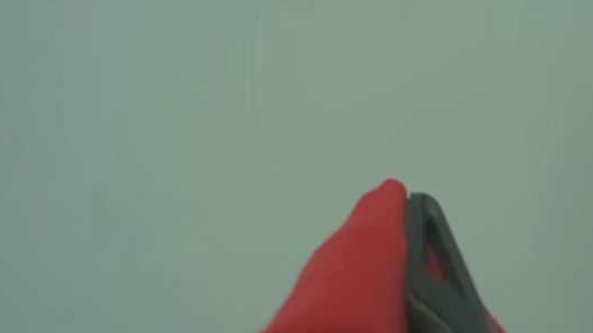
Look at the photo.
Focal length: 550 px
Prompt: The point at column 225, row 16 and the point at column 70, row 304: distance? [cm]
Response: 27.8 centimetres

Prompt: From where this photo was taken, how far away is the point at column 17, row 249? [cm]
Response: 50.3 centimetres

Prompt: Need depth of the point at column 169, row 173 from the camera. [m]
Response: 0.508 metres

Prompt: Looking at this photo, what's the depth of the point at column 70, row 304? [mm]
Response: 496 millimetres

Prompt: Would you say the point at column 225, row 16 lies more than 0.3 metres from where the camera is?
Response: yes

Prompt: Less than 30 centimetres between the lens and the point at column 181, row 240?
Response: no

